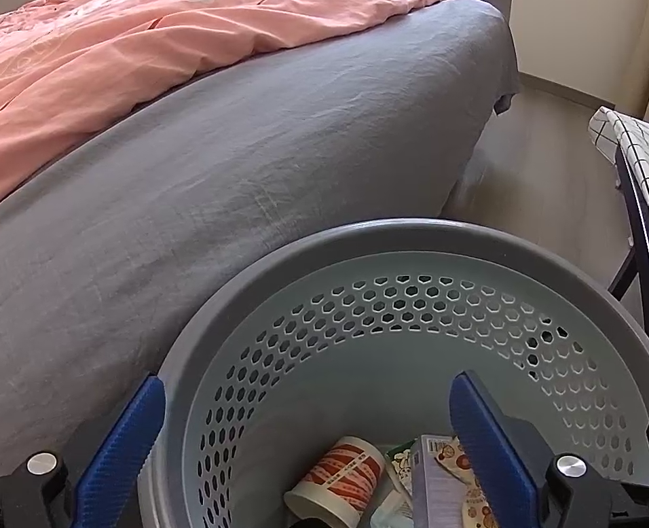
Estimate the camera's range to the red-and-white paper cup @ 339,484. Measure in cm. approximately 31.7 centimeters
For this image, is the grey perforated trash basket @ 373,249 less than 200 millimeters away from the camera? no
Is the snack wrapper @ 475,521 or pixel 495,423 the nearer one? pixel 495,423
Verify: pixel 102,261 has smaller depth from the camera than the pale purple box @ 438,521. yes
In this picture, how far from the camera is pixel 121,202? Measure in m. approximately 0.248 meters
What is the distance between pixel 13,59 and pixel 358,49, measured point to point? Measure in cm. approximately 44.6 centimeters
